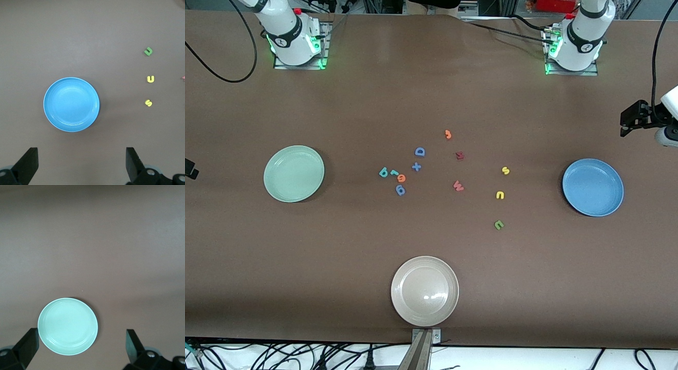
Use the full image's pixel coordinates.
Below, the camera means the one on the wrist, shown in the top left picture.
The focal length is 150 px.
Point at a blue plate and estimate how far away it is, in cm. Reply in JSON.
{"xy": [71, 104], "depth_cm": 54.5}
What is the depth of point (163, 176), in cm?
10.5
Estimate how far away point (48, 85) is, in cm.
54.0
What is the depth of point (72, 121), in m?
0.55
